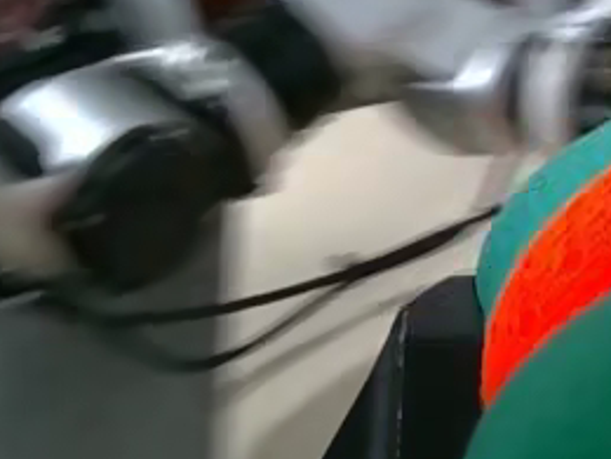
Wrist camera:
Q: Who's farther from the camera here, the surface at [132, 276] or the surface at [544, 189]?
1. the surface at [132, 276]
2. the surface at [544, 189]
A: 1
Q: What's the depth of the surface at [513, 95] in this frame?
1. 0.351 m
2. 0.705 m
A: 1
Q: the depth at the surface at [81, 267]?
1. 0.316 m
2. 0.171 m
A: 1
